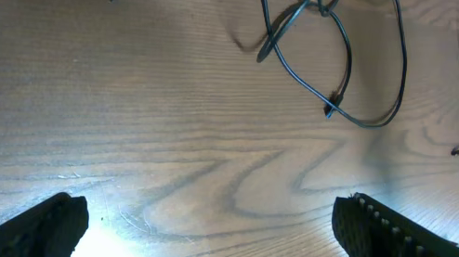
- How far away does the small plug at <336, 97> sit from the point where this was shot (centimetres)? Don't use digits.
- forty centimetres
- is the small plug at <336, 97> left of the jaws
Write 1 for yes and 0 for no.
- 0
